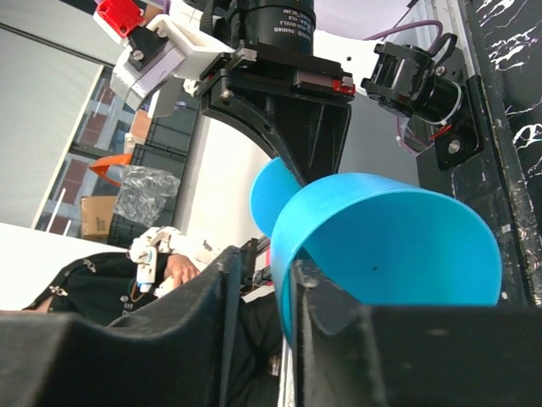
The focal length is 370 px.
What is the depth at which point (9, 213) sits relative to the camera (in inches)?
98.75

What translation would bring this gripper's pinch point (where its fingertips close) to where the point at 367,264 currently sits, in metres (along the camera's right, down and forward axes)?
(0.054, 0.013, 0.039)

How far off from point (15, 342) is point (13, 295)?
8.837 ft

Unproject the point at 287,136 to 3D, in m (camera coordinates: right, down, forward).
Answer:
(0.012, -0.047, 0.262)

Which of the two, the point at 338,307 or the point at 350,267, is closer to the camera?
the point at 338,307

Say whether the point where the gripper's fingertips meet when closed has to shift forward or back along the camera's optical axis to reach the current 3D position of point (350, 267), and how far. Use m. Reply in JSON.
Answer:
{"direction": "forward", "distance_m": 0.042}

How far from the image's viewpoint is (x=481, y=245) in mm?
147

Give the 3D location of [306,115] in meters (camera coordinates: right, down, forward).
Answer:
(0.026, -0.064, 0.267)

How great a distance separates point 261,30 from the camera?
24.8cm

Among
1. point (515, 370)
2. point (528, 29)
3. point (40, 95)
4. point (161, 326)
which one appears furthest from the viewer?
point (40, 95)

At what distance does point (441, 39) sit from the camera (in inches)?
19.80

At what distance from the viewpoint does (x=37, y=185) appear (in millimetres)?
2624

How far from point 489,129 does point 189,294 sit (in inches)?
19.89

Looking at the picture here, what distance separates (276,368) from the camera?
42.84 inches

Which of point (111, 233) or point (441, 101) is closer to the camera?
point (441, 101)

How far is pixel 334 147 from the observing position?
11.10 inches

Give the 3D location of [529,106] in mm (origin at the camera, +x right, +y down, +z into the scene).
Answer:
(306, -115, 422)

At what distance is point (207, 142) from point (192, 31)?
8.118ft

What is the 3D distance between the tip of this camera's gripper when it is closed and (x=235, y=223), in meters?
2.344

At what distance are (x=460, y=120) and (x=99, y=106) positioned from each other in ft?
9.851

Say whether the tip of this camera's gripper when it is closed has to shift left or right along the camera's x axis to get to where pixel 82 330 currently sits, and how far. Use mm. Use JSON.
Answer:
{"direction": "left", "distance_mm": 16}

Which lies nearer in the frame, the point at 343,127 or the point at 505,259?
the point at 343,127

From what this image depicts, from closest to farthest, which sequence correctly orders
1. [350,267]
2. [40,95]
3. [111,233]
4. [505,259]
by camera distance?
[350,267]
[505,259]
[111,233]
[40,95]

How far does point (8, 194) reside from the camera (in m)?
2.542

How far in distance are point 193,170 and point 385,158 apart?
199.8 cm

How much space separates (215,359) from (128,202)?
2.317 meters

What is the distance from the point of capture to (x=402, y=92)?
0.471 metres
